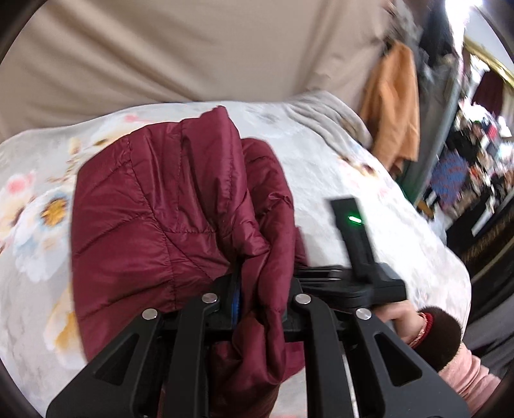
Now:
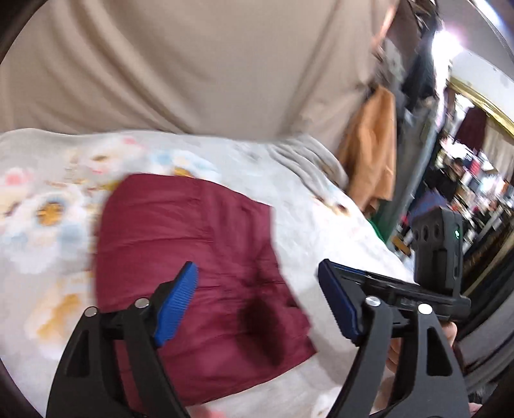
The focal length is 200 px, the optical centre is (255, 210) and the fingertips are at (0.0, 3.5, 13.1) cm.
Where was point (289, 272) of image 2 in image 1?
[320, 243]
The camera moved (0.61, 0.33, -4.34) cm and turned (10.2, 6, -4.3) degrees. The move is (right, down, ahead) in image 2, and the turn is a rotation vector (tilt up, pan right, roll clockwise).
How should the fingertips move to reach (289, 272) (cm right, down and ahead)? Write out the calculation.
Match in image 1: (320, 243)
Lens distortion: too large to triangulate
Depth ≈ 35.1 cm
Right of the camera ≈ 6.2 cm
Down from the camera ≈ 11.4 cm
From the fingertips = (right, down, depth) - fingertips = (6.2, 11.4, 35.1) - (0.0, 3.5, 13.1) = (6.2, 7.9, 22.0) cm
Is that point where the fingertips would close? no
